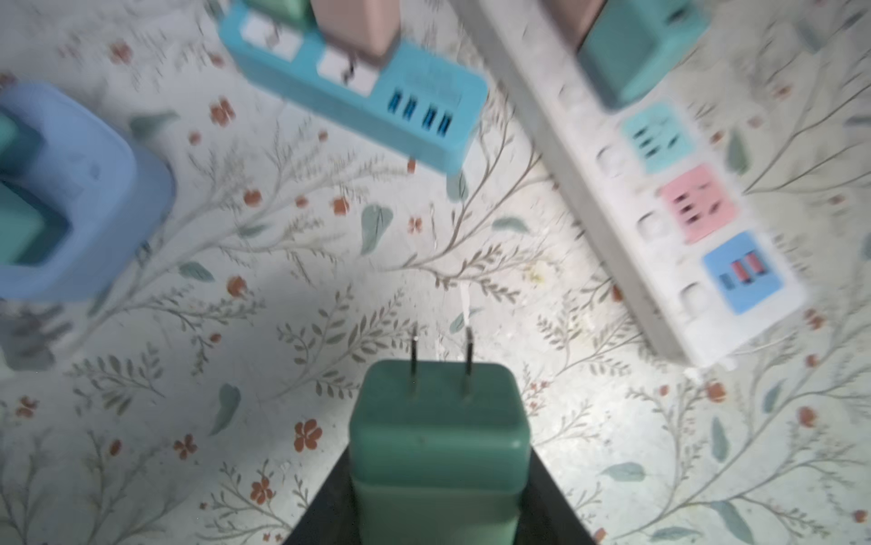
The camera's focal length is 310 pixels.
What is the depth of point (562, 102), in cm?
18.0
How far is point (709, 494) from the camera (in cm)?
17.9
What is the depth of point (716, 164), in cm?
17.6
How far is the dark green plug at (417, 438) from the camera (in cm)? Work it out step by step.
Physical size ≈ 4.0 cm
Endpoints: (349, 438), (530, 438)
Size in pixels = 530 − 349 = 181 px
Depth = focal length × physical size ÷ size in pixels = 310 × 4.0 ÷ 181 = 6.9 cm
